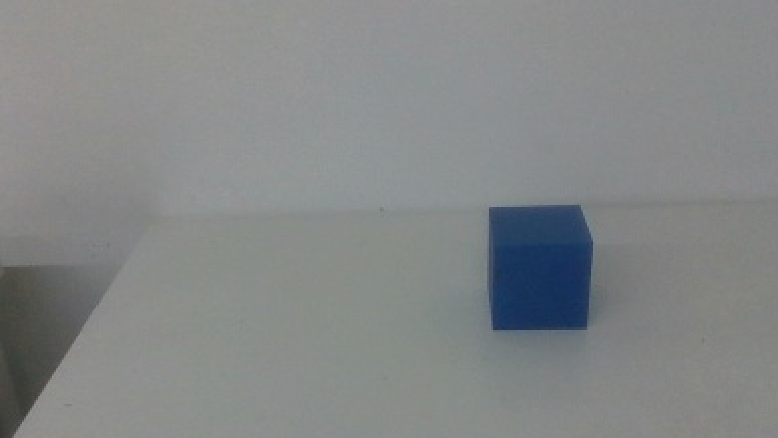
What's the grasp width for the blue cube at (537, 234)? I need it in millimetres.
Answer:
about 50 mm
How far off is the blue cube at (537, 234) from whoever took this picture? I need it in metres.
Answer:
about 0.459 m
